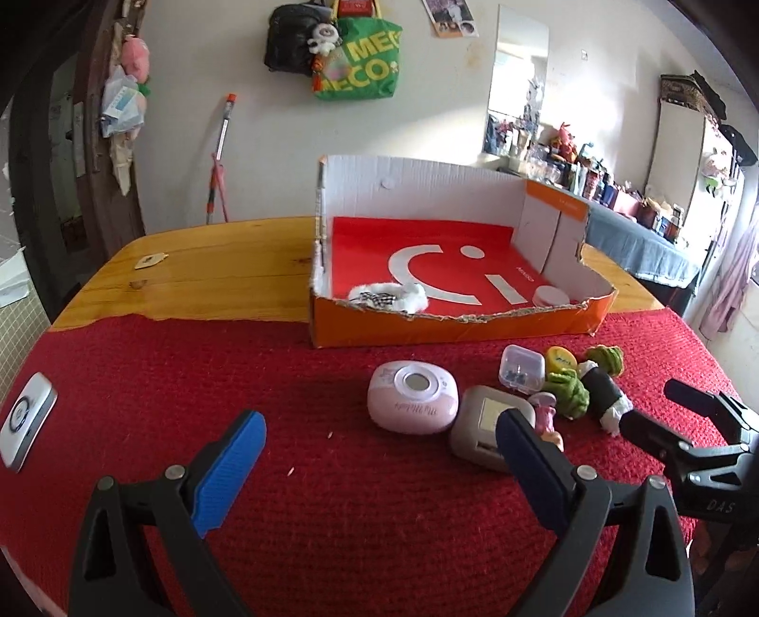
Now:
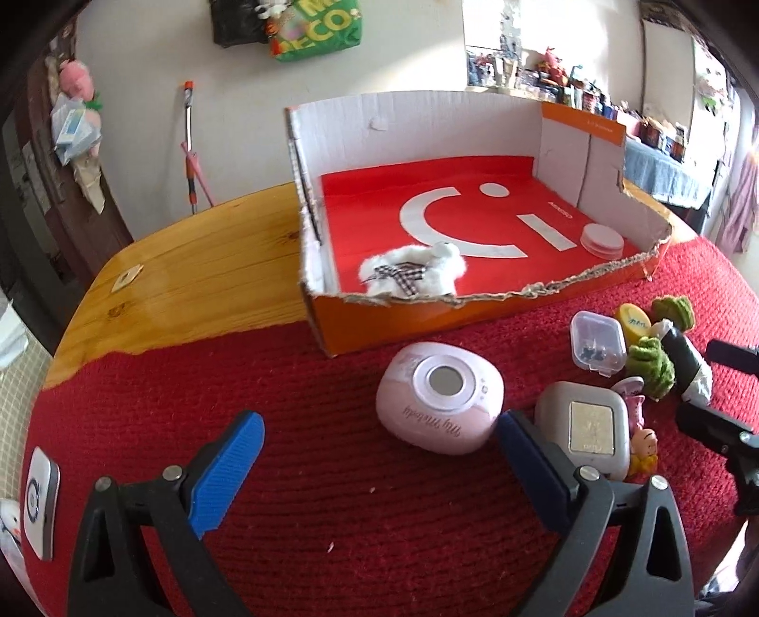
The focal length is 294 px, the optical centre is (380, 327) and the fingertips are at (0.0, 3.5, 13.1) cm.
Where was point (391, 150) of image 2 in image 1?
[394, 206]
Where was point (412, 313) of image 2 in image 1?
[379, 322]
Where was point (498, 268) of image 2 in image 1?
[453, 308]
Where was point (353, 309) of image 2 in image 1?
[339, 310]
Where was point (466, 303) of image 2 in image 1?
[414, 318]
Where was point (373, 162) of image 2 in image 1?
[377, 214]
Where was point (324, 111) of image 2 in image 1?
[347, 165]
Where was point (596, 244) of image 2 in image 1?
[543, 301]
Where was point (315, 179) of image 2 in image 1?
[329, 219]
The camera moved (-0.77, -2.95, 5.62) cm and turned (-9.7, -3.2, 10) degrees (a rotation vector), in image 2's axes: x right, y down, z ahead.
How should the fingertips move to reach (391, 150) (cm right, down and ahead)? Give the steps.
Same point in image 1: (394, 206)
Lens distortion: too large to triangulate
Depth: about 26.9 cm
Right of the camera: about 1.2 cm
Down from the camera: about -18.7 cm
Offset = (right, down, depth) - fingertips = (1.2, -18.7, 26.9) - (0.0, 3.5, 13.1) = (1.2, -22.2, 13.8) cm
Between the fingers? no
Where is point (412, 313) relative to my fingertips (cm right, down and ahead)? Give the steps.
Same point in image 1: (379, 322)
Lens distortion: small
Corrected for the turn = (379, 322) rotated by (9.7, 3.2, -10) degrees = (390, 271)
Shift in y = 271 - 313 = -42 px
Pixels from centre = 271 - 327 = -56 px
Depth = (focal length * move down - pixels from centre * move ahead) / shift = (294 * (-2.95) - (-56) * 5.62) / (-42) = (-867.3 - (-314.72)) / (-42) = -552.58 / (-42) = 13.2 cm
Right of the camera = (x - centre x) * depth / focal length = (412 - 380) * 13.2 / 294 = 1.4 cm
Down from the camera = (y - centre y) * depth / focal length = (313 - 327) * 13.2 / 294 = -0.6 cm
Offset = (right, down, depth) - fingertips = (1.4, -0.6, 13.2) - (0.0, 3.5, 13.1) = (1.4, -4.1, 0.1) cm
Between the fingers? no
